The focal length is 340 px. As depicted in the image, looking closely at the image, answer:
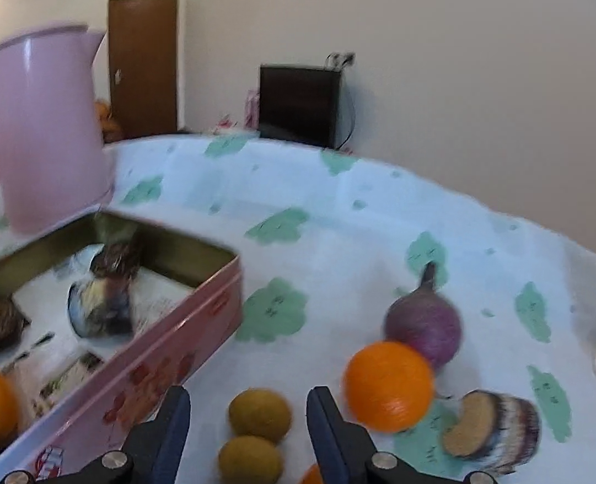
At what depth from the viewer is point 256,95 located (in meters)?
2.303

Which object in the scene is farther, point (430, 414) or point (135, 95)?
point (135, 95)

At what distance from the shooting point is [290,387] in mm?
168

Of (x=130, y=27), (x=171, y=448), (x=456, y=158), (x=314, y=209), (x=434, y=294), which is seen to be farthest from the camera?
(x=130, y=27)

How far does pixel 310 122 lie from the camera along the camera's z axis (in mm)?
1797

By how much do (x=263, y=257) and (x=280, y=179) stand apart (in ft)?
0.371

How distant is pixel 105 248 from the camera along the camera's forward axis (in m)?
0.223

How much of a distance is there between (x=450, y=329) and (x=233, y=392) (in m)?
0.123

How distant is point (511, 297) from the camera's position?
28.0cm

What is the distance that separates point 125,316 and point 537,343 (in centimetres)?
31.5

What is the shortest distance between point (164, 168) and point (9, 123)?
0.196m

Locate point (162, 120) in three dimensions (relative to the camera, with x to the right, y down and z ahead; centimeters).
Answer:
(-164.6, -162.8, 391.1)

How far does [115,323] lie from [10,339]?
7.7 cm

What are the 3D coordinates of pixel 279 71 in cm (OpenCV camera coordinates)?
(-7.7, -106.3, 190.8)

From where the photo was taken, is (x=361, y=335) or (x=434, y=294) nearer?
(x=434, y=294)

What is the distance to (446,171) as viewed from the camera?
131.7cm

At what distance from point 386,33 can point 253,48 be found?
1319 mm

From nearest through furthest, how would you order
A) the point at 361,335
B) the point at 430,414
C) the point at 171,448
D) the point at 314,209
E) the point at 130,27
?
1. the point at 171,448
2. the point at 430,414
3. the point at 361,335
4. the point at 314,209
5. the point at 130,27

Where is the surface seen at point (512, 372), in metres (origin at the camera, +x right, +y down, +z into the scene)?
(0.159, 0.082, 0.196)

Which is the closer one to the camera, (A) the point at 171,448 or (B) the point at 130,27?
(A) the point at 171,448

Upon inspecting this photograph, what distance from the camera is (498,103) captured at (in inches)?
41.26

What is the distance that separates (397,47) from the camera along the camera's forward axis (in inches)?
53.28

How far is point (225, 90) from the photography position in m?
2.861
